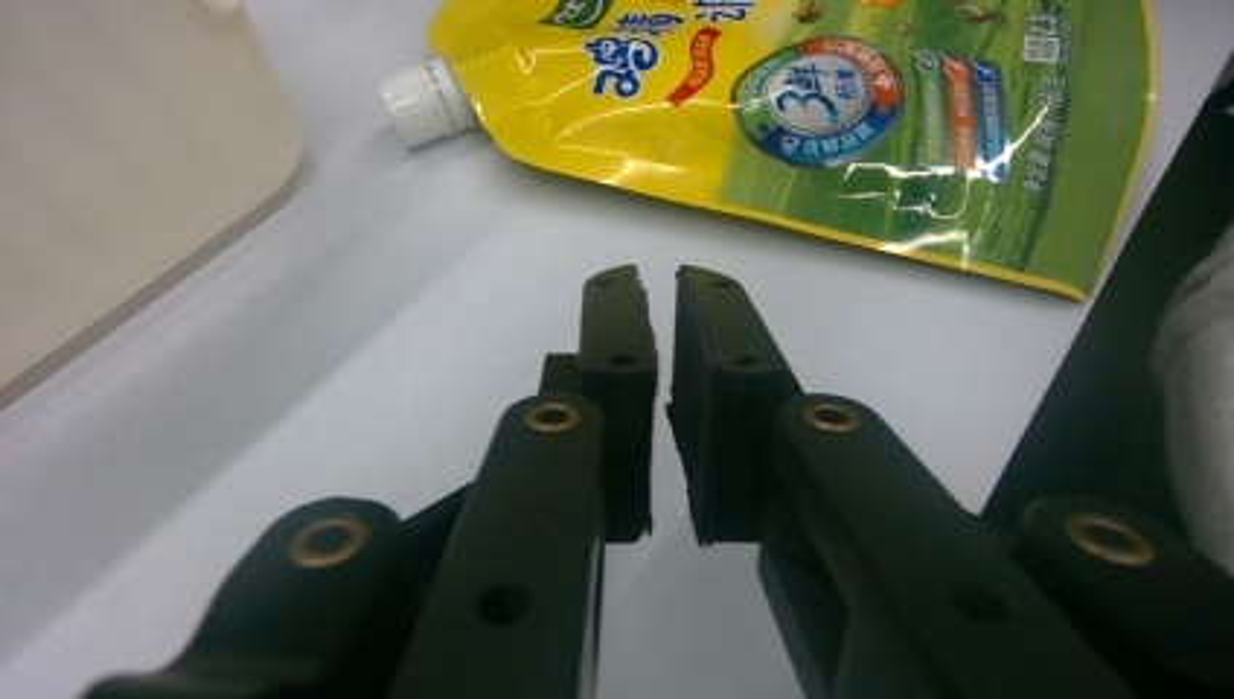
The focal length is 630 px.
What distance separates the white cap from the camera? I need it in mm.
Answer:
176
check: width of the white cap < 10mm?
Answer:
no
